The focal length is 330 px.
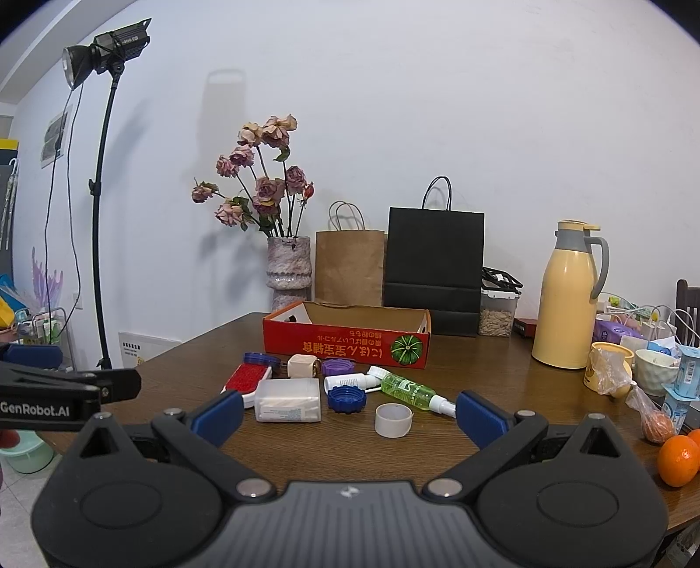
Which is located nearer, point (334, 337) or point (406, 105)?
point (334, 337)

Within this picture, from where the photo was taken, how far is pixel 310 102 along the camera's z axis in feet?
2.881

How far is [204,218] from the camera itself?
3.380 ft

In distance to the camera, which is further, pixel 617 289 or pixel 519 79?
pixel 617 289

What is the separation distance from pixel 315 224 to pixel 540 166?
0.727 m

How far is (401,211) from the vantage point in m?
0.812

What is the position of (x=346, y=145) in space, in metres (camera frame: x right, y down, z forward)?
(-0.017, -0.517, 0.893)

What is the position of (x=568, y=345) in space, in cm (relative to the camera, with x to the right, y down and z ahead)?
(45.2, 6.2, 56.9)

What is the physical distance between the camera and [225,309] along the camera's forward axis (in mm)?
1085

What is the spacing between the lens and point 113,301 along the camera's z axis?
1.202 m

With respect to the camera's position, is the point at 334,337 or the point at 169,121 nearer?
the point at 334,337

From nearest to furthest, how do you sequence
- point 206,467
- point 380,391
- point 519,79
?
point 206,467
point 380,391
point 519,79

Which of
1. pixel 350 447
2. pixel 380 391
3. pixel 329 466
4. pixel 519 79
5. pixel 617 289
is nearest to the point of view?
pixel 329 466

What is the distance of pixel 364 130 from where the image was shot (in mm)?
872

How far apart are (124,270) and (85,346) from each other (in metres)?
0.607

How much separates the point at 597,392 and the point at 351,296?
0.662 meters

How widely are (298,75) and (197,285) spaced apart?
0.828m

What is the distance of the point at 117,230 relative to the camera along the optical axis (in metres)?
1.121

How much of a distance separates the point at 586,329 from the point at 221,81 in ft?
4.520

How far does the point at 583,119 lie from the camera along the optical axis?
2.331ft

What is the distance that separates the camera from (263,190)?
74.9cm

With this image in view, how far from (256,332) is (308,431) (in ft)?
1.524

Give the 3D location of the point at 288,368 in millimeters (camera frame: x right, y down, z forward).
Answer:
(-104, 88, 526)
